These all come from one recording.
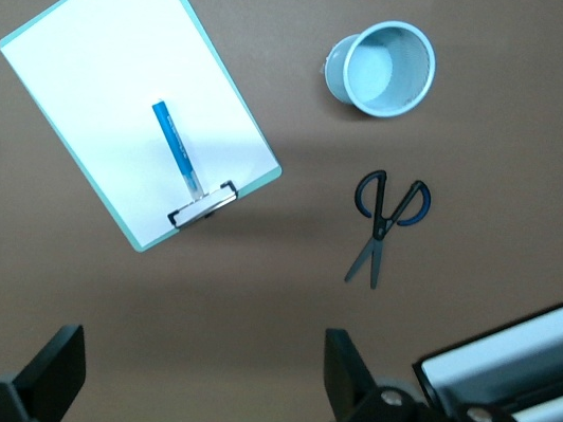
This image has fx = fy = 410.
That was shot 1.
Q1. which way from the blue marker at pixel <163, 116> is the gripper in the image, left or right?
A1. right

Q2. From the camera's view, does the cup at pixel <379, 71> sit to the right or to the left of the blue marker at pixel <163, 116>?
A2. right

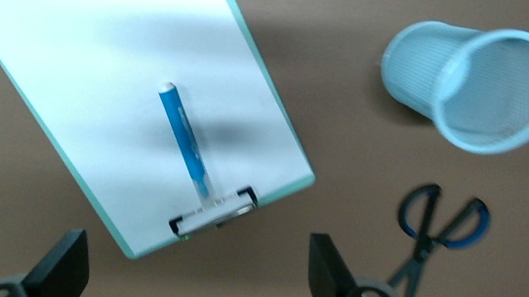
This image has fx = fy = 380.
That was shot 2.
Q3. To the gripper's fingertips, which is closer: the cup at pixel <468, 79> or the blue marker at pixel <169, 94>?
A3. blue marker

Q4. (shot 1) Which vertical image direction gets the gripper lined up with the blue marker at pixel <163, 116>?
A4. up

